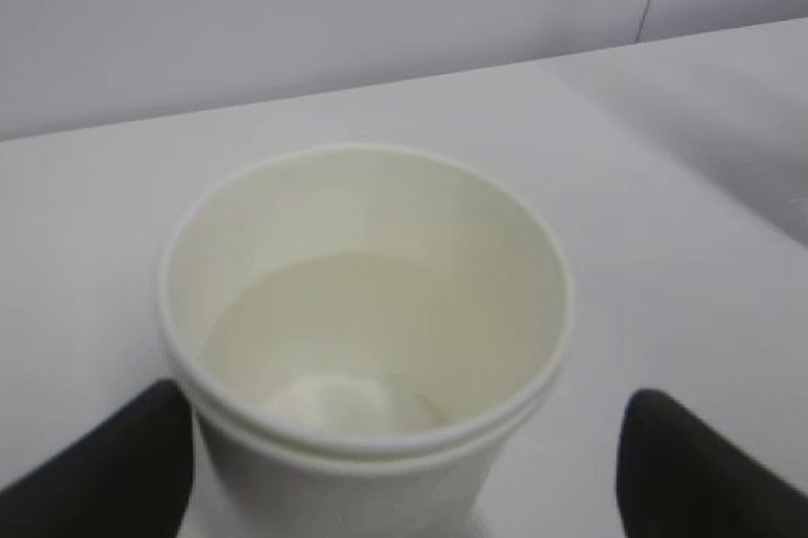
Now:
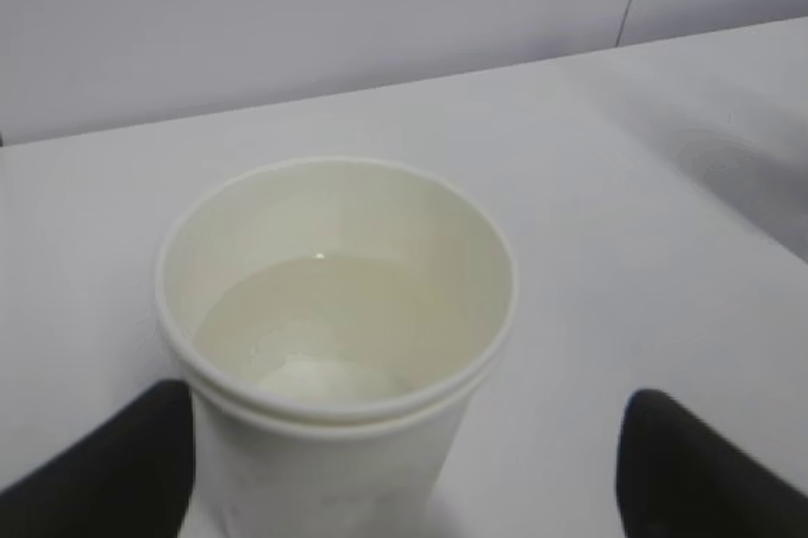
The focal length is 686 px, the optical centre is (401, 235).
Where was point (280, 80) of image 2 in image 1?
[287, 75]
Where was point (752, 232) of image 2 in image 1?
[785, 237]
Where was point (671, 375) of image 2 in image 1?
[708, 390]
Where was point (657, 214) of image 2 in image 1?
[685, 218]
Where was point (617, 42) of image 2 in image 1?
[634, 39]
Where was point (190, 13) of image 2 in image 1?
[194, 4]
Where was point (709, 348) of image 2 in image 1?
[747, 361]
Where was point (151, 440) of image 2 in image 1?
on the gripper
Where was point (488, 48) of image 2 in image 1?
[503, 44]
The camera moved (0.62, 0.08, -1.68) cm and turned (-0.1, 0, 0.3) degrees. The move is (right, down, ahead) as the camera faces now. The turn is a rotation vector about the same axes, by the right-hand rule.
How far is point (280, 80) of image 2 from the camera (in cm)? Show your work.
In image 1: (287, 75)
Lens distortion: small
Without the rotation = (287, 75) rotated by (0.1, 0, -0.3) degrees = (286, 74)
Disparity in x = 286 - 280 = 6 px, too small to triangulate
Depth: about 39.4 cm
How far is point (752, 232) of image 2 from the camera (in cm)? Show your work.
In image 1: (785, 237)
Lens distortion: small
Without the rotation = (785, 237) rotated by (0.1, 0, -0.3) degrees = (785, 234)
Disparity in x = 785 - 752 = 33 px
Pixels from centre = 785 - 401 = 384 px
Depth = (focal length * move right - pixels from centre * move ahead) / disparity = (686 * 0.62 - 384 * (-1.68)) / 33 = (425.32 - (-645.12)) / 33 = 1070.44 / 33 = 32.4 cm
